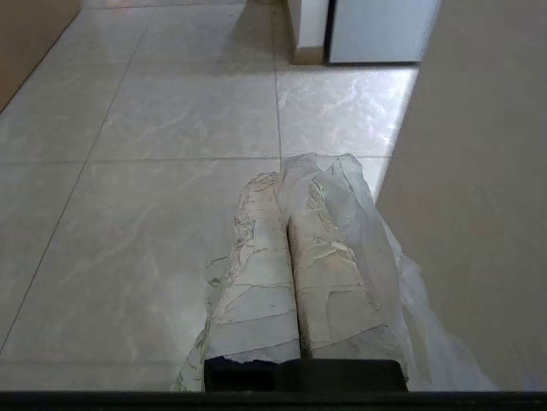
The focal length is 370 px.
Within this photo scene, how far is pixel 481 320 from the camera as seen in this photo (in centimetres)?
20.2

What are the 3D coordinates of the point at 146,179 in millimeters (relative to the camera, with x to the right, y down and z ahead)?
(-372, -75, 1055)

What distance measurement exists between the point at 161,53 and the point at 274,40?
1.644 feet

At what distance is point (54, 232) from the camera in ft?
3.024

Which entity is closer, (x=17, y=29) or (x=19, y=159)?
(x=19, y=159)

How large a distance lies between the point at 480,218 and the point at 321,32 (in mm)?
1387

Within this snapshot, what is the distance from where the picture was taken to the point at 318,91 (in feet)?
4.502

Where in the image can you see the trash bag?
(368, 229)

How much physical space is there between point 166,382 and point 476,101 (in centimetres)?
70.2

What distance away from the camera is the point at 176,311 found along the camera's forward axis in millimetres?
790

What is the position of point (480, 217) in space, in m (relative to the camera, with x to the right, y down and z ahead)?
(0.109, 0.007, 0.201)

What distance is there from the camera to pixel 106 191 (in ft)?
3.350

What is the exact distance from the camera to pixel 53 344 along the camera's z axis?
2.406 ft

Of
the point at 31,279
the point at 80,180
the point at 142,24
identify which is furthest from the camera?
the point at 142,24

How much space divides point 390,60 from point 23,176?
1.363 m

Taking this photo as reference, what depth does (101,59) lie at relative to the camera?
153.2cm

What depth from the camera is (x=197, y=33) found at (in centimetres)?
168.9

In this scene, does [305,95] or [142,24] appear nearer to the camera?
[305,95]
